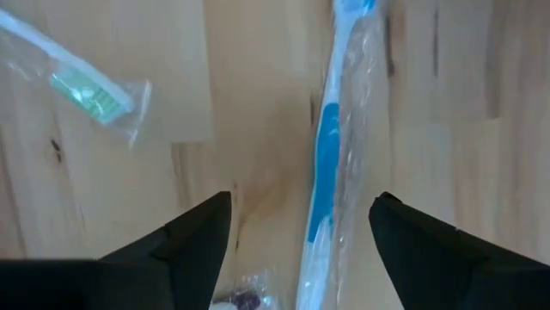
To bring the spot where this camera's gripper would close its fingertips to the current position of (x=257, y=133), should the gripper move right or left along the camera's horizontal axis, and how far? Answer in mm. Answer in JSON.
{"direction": "left", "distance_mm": 18}

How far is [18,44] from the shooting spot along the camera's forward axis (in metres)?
0.12

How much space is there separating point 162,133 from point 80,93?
3.7cm

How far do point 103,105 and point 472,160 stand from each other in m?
0.17

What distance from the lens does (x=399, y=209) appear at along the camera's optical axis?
0.09 meters

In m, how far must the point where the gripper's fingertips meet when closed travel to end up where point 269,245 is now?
0.04

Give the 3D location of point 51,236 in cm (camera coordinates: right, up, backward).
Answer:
(-10.6, -3.8, -13.1)

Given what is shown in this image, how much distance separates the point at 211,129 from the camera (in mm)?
126

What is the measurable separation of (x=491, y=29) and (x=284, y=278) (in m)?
0.15

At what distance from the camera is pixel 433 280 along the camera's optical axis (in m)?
0.07

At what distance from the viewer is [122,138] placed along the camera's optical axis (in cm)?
12.6

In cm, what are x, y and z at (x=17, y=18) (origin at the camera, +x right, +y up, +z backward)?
(-10.9, 5.9, -11.8)

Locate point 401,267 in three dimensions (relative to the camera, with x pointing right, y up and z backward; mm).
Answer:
(38, -33, -84)

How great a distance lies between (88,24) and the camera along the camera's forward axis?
119 mm

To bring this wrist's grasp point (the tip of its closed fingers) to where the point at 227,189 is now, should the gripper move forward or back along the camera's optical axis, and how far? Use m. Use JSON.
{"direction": "forward", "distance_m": 0.020}

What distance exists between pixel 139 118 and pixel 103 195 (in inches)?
1.58

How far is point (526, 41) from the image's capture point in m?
0.12

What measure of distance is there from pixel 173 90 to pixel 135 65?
0.02 meters

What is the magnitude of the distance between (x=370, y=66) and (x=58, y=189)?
0.502 ft

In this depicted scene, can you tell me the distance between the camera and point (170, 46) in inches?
4.76

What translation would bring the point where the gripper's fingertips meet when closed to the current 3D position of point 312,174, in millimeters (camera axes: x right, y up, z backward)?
(7, 10, -20)

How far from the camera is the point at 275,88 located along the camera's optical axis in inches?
4.88
